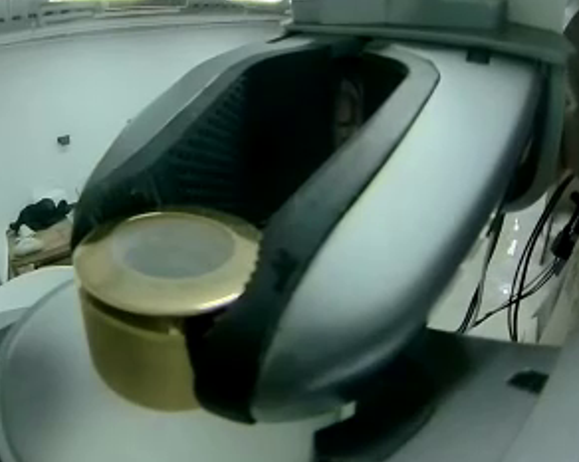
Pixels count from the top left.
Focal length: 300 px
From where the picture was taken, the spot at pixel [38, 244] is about 56.1 in away.
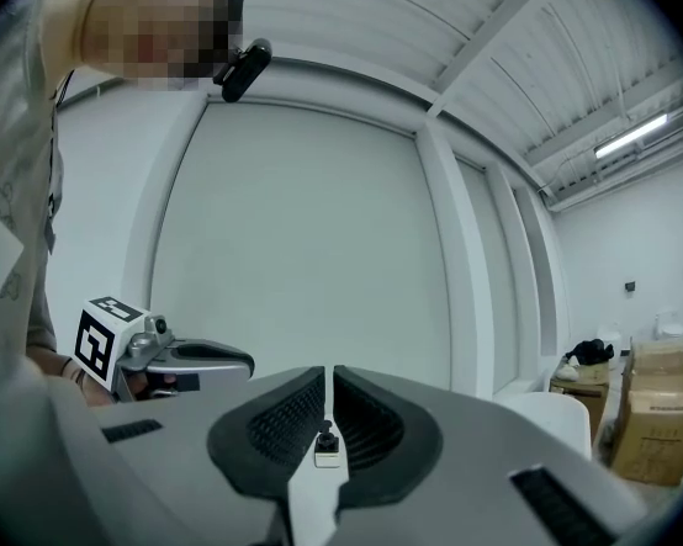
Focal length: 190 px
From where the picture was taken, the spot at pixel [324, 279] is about 32.5 in away.
